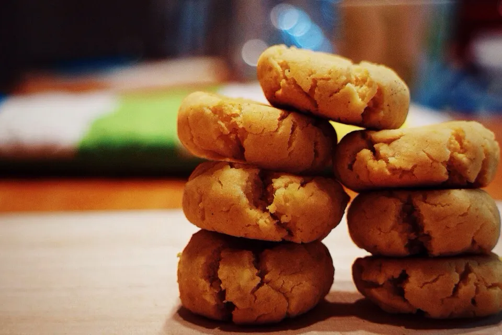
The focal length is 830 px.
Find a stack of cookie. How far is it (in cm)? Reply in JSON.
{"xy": [261, 200], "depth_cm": 23.2}
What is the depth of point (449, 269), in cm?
23.4
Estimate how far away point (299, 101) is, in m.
0.231
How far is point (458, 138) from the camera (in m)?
0.233
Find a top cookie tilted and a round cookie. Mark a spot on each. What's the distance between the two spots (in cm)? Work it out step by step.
Top cookie tilted: at (254, 134), depth ~ 22.9 cm
Round cookie: at (262, 202), depth ~ 23.1 cm
Difference across the image ~ 1.9 cm
Depth difference = 23.1 - 22.9 = 0.2 cm
Straight-line distance = sqrt(difference across the image**2 + depth difference**2) = sqrt(1.9**2 + 0.2**2) = 1.9 cm
